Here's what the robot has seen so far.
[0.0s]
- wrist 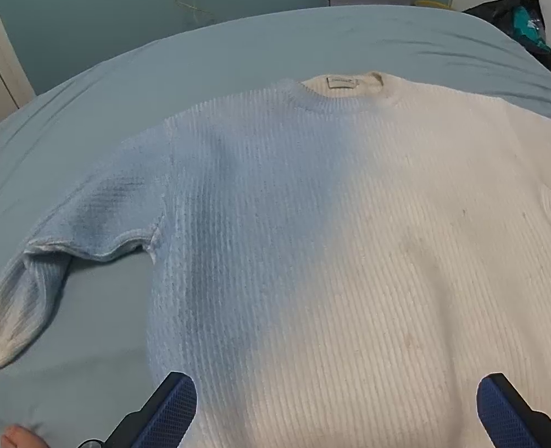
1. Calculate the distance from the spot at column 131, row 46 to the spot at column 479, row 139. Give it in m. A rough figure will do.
about 1.65 meters
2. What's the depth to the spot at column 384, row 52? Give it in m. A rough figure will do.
about 0.60 meters
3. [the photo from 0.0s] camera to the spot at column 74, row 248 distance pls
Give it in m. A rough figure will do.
about 0.39 meters
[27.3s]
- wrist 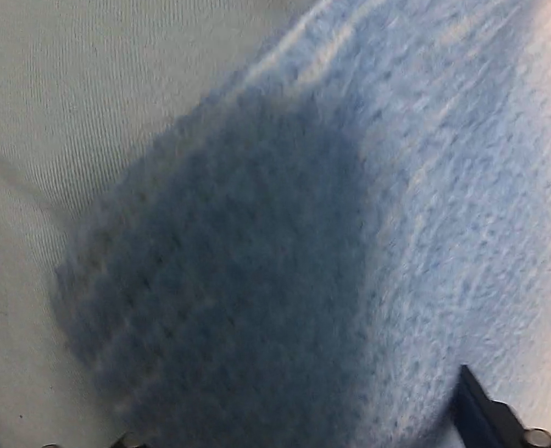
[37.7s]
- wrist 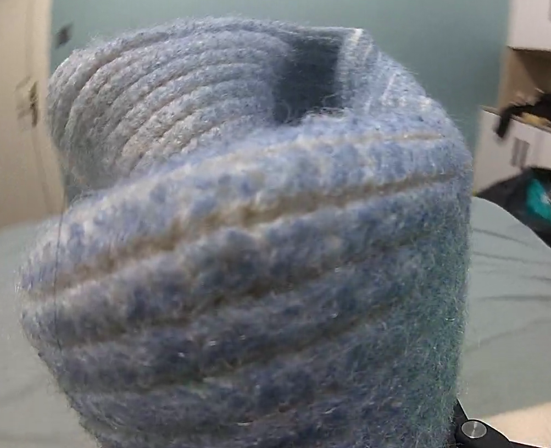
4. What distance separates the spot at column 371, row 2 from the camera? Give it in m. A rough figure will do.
about 1.37 meters
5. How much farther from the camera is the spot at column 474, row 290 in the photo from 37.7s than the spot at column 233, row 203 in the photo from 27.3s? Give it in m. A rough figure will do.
0.50 meters
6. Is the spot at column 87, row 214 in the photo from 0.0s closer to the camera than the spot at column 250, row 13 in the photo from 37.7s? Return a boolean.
true
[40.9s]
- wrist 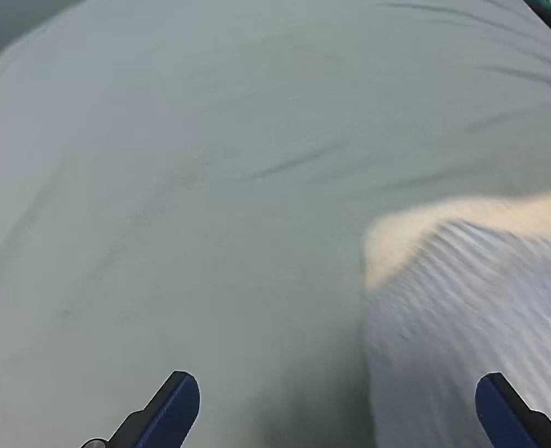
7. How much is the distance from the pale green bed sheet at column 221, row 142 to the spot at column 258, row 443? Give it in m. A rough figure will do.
about 0.35 meters
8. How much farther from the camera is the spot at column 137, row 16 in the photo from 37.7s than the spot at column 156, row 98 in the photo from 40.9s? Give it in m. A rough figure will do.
1.07 meters
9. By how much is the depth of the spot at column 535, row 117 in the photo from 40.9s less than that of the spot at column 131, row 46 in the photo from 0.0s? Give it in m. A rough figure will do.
0.99 meters
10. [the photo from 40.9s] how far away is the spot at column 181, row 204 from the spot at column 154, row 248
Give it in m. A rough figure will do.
about 0.06 meters
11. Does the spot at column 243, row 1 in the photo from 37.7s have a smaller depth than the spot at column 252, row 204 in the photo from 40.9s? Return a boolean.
false
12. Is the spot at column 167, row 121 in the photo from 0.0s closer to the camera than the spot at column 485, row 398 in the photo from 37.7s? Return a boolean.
false
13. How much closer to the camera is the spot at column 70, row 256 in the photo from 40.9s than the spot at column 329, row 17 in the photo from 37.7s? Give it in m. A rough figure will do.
1.05 meters
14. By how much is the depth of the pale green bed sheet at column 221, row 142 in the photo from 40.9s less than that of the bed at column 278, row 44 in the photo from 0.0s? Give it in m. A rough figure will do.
0.23 meters
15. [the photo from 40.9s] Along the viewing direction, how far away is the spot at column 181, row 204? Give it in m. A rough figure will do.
about 0.40 meters
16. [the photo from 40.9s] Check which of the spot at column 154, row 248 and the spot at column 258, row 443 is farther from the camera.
the spot at column 154, row 248
